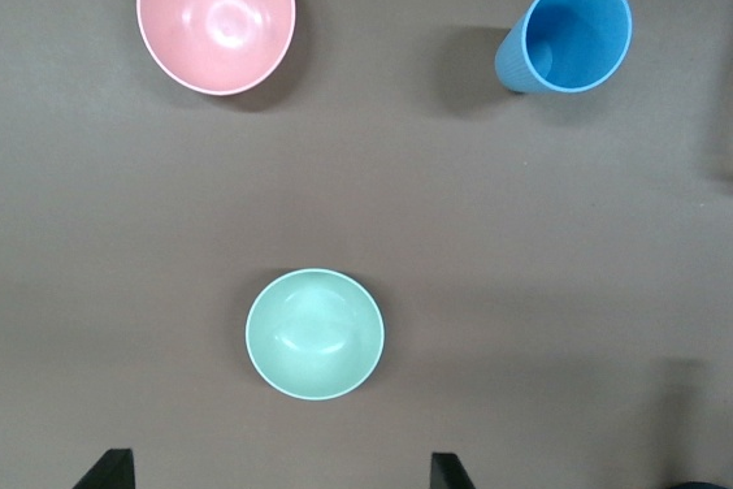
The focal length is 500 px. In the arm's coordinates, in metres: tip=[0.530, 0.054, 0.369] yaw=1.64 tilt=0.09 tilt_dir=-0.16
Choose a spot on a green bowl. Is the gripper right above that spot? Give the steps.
Green bowl: at (315, 324)
Spot straight below the gripper: (313, 270)
Offset right in the picture ≈ 0.001 m
Offset up in the picture ≈ -0.062 m
Picture right, in the arm's axes = (cos(yaw), sin(yaw)) = (cos(1.64), sin(1.64)) = (-0.069, 0.998)
Picture up, in the arm's axes = (-sin(yaw), cos(yaw)) = (-0.998, -0.069)
Move = offset right × picture right + offset up × picture up = 0.001 × (-0.069, 0.998) + (-0.062) × (-0.998, -0.069) = (0.062, 0.005) m
Target = tip + move = (0.530, 0.054) + (0.062, 0.005) = (0.592, 0.059) m
Distance to move = √(0.062² + 0.005²) = 0.062 m
Lined up (within 0.02 m)? 0.062 ≥ 0.02, so no
